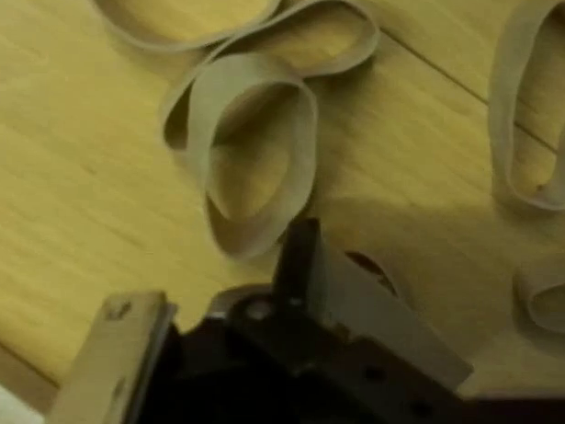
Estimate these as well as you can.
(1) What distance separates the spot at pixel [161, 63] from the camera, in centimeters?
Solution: Roughly 15.9 cm.
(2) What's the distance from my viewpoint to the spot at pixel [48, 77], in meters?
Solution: Roughly 0.159 m.
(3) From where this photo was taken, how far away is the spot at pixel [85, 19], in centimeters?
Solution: Roughly 15.4 cm.
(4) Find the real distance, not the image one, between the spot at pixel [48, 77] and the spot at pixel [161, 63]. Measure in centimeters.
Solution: Roughly 2.5 cm.
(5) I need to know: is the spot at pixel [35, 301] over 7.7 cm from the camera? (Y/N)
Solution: Y.
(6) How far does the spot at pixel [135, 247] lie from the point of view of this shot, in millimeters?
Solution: Roughly 176 mm.
